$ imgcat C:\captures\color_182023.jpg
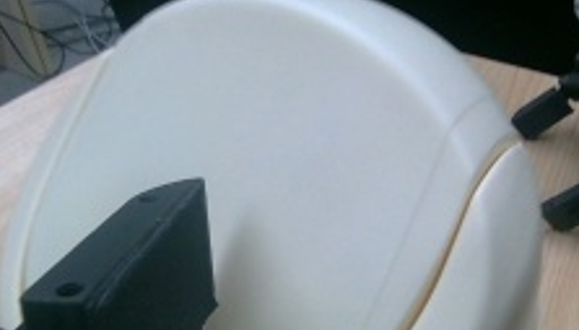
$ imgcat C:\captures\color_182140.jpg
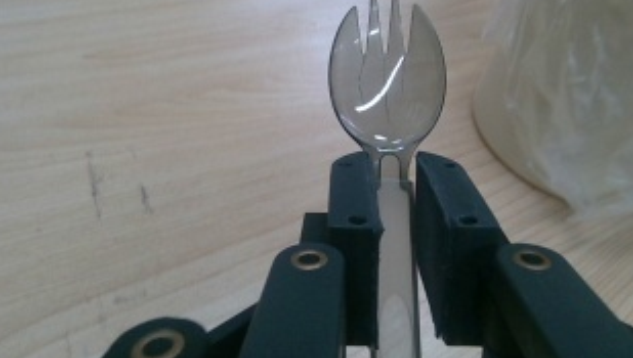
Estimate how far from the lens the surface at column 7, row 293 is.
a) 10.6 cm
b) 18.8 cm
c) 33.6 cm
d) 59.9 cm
b
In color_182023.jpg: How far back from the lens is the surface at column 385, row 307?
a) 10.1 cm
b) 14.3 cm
a
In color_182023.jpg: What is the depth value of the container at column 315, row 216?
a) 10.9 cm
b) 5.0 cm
a
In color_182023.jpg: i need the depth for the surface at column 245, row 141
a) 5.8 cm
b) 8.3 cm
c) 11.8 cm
c
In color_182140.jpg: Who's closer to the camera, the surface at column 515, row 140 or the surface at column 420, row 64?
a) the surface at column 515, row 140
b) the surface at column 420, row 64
b
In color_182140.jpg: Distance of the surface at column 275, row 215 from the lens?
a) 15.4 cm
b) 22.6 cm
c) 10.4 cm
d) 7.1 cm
b
